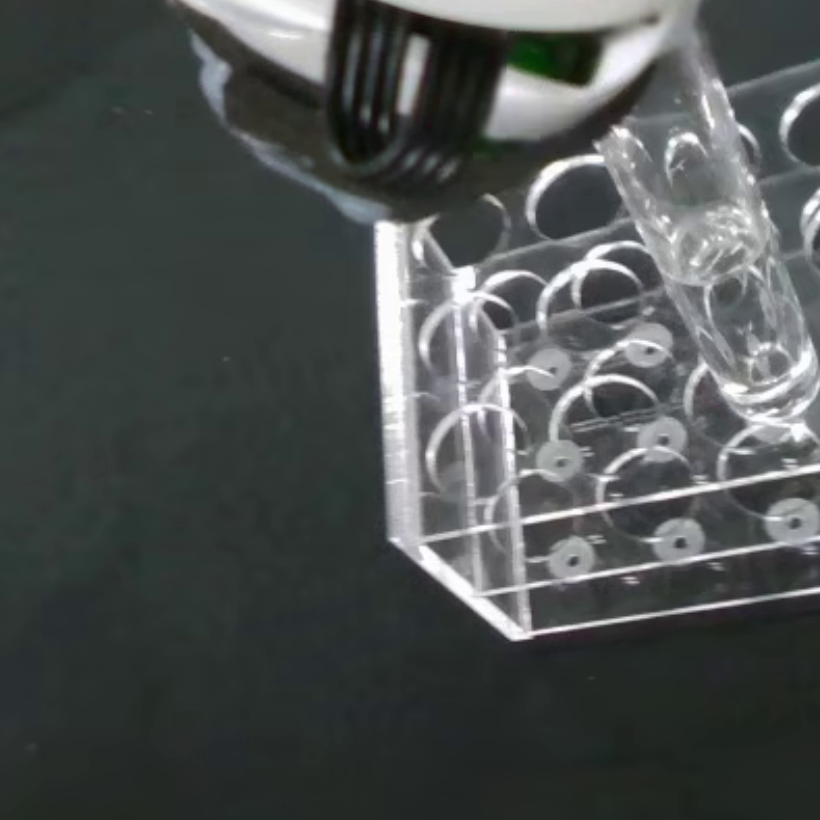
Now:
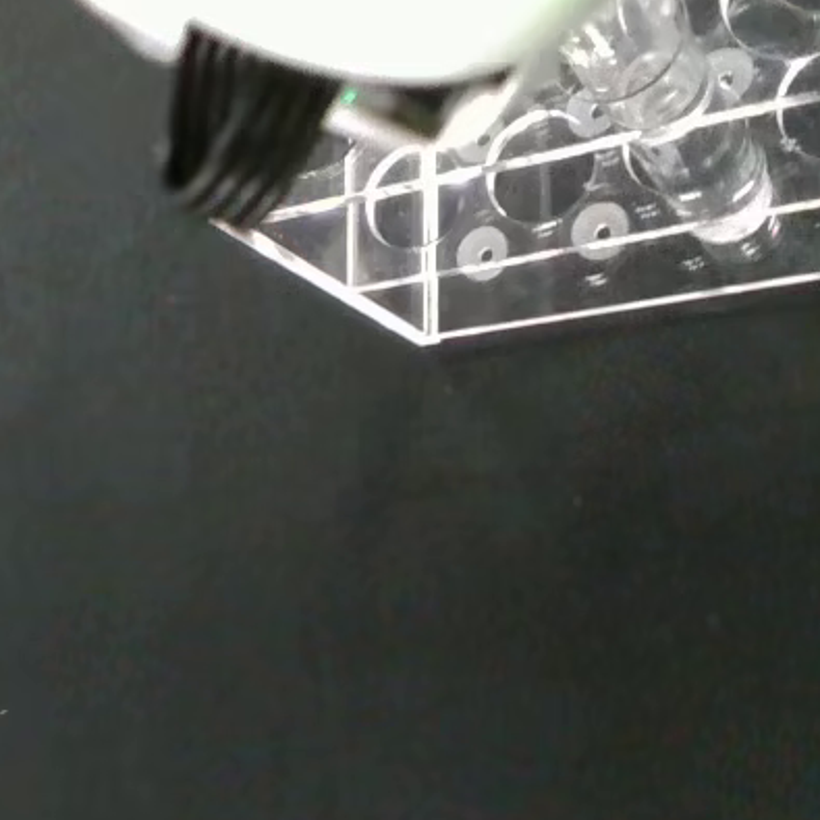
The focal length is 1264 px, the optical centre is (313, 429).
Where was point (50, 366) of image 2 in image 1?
[109, 537]
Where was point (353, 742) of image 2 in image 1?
out of view
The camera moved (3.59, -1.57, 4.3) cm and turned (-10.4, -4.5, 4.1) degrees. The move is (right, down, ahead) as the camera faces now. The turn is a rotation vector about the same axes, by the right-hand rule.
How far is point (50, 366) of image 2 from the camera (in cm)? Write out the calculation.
Match in image 1: (109, 537)
Lens distortion: small
Corrected for the turn = (109, 537) rotated by (10.4, 4.5, -4.1) degrees = (210, 318)
Shift in x = 210 − 50 = 160 px
Pixels from centre = 210 − 313 = -103 px
Depth = (focal length × move right − pixels from centre × move ahead) ÷ shift = (1264 × 3.59 − (-103) × 4.3) ÷ 160 = (4537.76 − (-442.9)) ÷ 160 = 4980.66 ÷ 160 = 31.1 cm
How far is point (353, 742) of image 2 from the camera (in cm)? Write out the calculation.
Match in image 1: out of view, so can't triangulate
Depth by eye ≈ 24.9 cm
